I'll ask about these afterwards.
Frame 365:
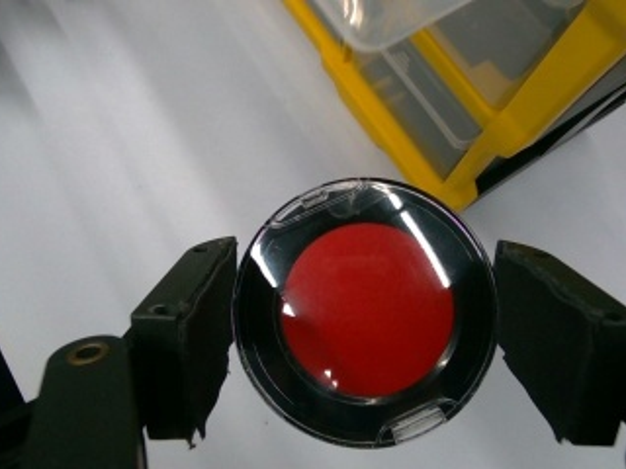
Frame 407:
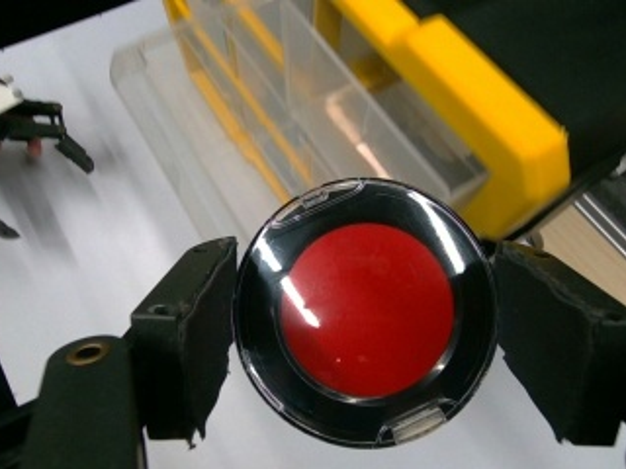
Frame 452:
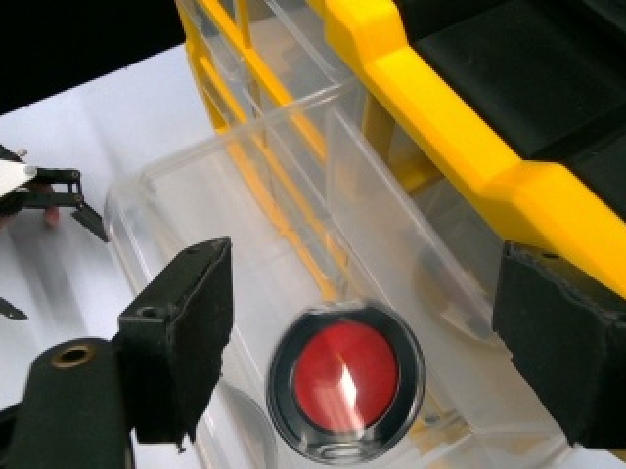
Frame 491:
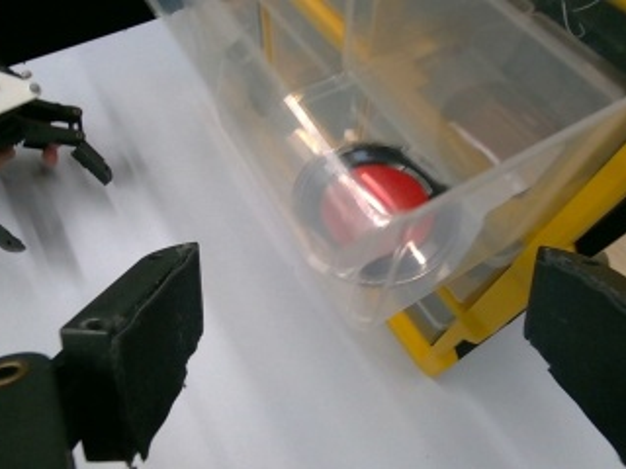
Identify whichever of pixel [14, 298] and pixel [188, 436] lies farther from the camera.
pixel [14, 298]

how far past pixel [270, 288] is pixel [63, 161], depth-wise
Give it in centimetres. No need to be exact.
7 centimetres

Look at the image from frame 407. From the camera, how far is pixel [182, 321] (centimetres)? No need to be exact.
7 centimetres

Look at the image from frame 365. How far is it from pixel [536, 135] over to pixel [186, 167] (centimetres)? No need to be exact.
23 centimetres

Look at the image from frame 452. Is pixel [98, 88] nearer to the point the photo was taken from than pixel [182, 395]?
no

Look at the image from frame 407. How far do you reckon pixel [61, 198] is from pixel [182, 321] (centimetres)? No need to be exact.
48 centimetres

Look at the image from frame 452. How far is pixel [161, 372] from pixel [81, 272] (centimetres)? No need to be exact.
43 centimetres

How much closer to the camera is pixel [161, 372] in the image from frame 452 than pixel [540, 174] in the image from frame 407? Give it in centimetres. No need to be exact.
7 centimetres

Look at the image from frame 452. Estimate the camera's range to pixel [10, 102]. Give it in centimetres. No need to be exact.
69 centimetres

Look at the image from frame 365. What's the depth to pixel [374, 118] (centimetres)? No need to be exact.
30 centimetres

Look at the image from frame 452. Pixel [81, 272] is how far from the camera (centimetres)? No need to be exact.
43 centimetres

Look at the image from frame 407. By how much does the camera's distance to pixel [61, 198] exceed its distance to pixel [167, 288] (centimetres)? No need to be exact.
39 centimetres

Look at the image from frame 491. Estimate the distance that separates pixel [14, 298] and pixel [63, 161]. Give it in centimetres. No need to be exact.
15 centimetres

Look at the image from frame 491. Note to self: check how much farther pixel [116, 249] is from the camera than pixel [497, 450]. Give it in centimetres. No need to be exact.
8 centimetres

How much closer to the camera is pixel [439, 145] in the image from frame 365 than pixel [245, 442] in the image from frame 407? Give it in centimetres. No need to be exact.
11 centimetres

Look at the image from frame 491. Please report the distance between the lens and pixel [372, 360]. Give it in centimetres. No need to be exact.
35 centimetres

